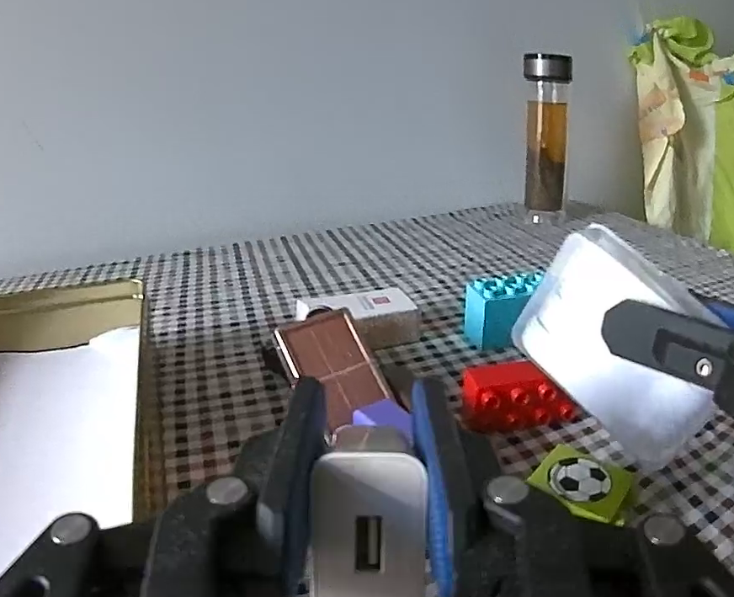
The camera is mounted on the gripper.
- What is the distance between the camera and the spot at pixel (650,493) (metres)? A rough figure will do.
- about 0.20 metres
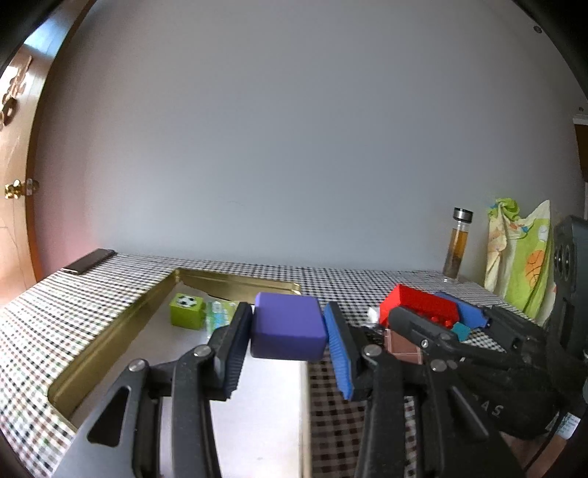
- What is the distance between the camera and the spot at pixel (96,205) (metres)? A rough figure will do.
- about 0.46 metres
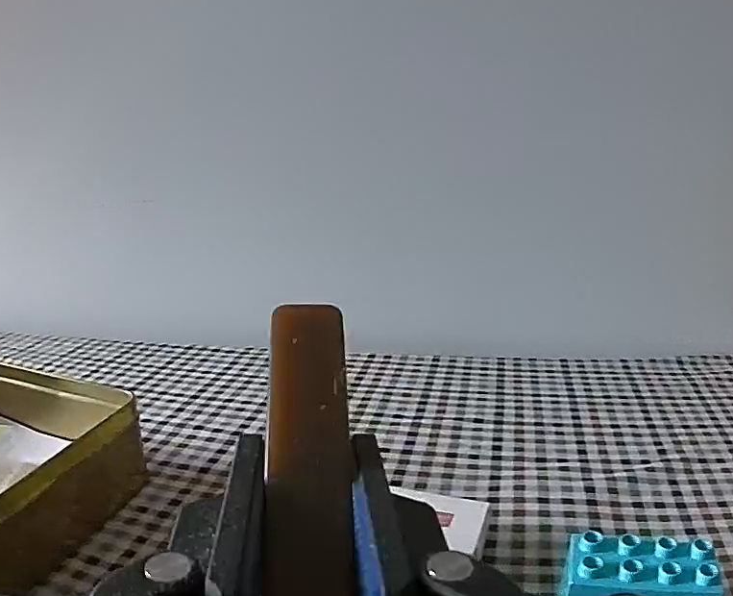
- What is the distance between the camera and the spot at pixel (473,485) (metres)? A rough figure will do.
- about 0.31 metres
